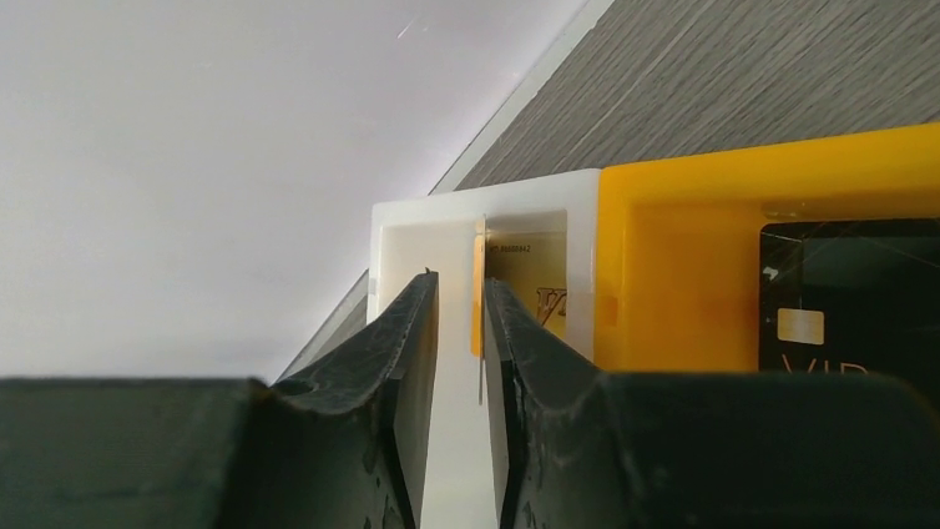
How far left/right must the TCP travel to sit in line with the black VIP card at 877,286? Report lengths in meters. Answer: 0.10 right
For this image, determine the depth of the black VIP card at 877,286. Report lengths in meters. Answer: 0.13
